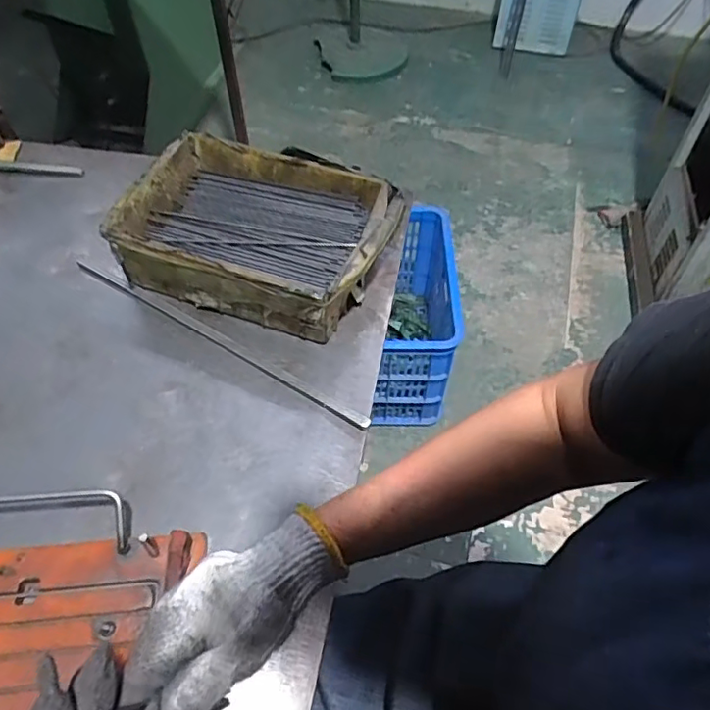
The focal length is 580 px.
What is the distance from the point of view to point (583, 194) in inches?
66.56

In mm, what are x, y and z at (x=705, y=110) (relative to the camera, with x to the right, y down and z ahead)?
(766, -535, 1261)

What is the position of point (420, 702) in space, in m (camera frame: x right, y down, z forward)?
(0.052, 0.277, 0.459)

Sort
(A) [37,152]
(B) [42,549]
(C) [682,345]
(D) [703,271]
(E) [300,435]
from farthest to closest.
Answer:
1. (D) [703,271]
2. (A) [37,152]
3. (E) [300,435]
4. (B) [42,549]
5. (C) [682,345]

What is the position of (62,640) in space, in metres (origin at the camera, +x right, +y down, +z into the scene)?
(-0.199, 0.194, 0.392)

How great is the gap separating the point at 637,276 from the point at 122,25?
168.5 centimetres

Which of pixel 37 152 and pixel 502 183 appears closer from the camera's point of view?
pixel 37 152

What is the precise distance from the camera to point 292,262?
576mm

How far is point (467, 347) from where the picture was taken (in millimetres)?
1444

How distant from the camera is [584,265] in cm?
156.3

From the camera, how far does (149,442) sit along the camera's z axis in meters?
0.49

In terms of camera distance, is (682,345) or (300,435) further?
(300,435)

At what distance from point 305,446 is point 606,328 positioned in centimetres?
118.3

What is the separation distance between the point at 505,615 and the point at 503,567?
84 mm

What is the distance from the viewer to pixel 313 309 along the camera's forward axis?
0.51 m

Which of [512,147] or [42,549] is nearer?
[42,549]

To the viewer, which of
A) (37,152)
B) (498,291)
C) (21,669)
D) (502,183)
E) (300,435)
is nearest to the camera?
(21,669)

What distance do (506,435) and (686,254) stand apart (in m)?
1.12

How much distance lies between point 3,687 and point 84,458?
168 millimetres

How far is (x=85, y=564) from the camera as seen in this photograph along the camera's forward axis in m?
0.42

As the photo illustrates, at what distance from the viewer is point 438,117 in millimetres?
2083

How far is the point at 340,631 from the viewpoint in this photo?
0.54 metres

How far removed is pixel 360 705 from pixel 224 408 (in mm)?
285
